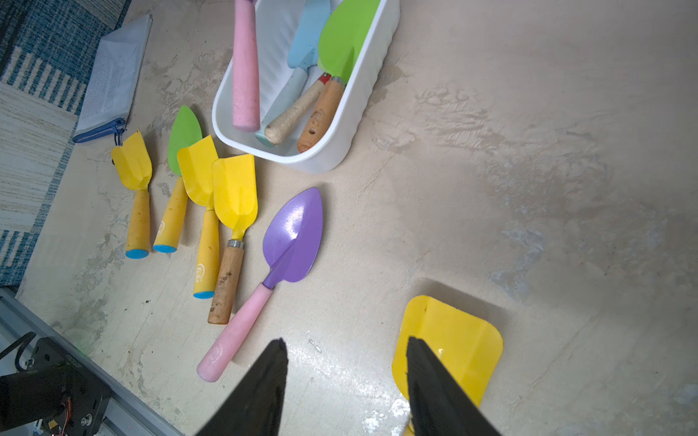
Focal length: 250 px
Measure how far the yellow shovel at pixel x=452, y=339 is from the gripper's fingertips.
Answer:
about 0.148 m
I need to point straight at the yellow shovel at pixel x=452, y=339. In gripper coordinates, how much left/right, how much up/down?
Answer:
right by 0.089 m and down by 0.089 m
